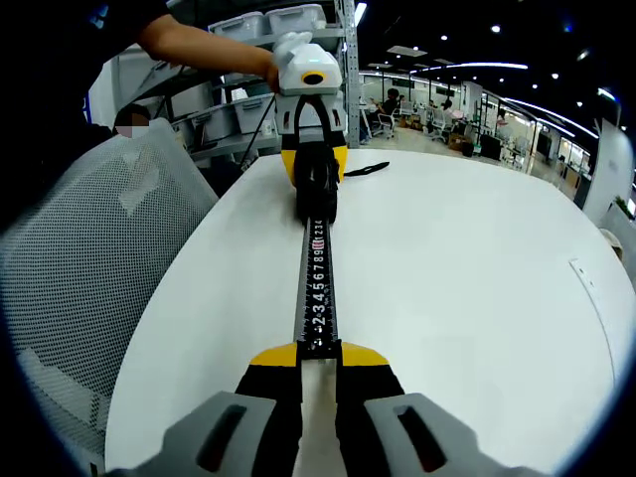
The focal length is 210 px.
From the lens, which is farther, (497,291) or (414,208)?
(414,208)

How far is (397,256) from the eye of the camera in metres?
0.19

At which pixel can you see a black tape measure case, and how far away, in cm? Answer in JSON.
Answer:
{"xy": [316, 185], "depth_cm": 21.6}

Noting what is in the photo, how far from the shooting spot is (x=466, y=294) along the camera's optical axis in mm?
151

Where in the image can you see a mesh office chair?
[90,258]

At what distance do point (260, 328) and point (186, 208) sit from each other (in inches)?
9.60

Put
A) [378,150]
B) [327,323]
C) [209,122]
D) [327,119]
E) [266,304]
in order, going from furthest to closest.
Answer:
[209,122] > [378,150] > [327,119] > [266,304] > [327,323]

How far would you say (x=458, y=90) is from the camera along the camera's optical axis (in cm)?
375.1

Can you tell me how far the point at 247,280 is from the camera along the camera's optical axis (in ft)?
0.59

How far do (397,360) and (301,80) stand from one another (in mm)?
289

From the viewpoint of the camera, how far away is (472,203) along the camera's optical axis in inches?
10.89

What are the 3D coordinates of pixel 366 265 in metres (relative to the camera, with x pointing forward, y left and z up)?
(0.188, -0.040, -0.018)

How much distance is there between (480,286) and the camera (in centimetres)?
15.5

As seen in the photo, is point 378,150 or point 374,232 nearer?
point 374,232

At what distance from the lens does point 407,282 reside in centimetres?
16.9

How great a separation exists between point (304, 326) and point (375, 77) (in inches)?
254.41

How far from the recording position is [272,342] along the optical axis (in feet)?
0.44

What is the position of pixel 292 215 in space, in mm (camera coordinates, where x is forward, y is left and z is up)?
(263, 37, 39)

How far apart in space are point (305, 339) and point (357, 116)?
967 mm
